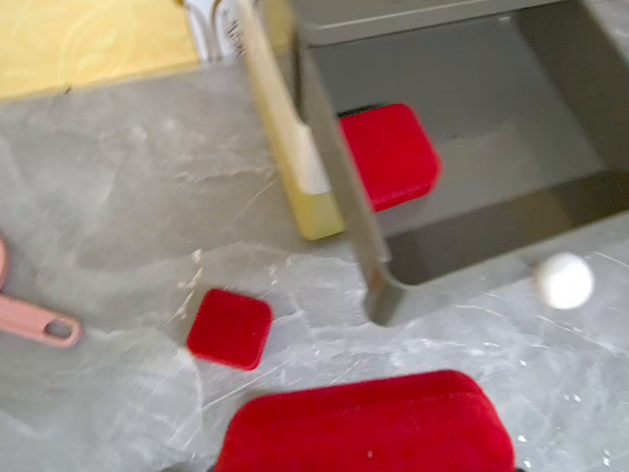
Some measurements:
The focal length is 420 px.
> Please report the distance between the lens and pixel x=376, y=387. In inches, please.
It's 3.3 inches away.
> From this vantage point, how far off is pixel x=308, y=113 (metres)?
Maybe 0.251 metres.
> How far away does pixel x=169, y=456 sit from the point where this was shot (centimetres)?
Close to 32.3 centimetres.
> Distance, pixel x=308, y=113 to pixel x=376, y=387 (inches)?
Estimated: 7.6 inches.
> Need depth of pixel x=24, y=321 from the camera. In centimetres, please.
36.4 centimetres.
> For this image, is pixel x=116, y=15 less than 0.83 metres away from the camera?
yes
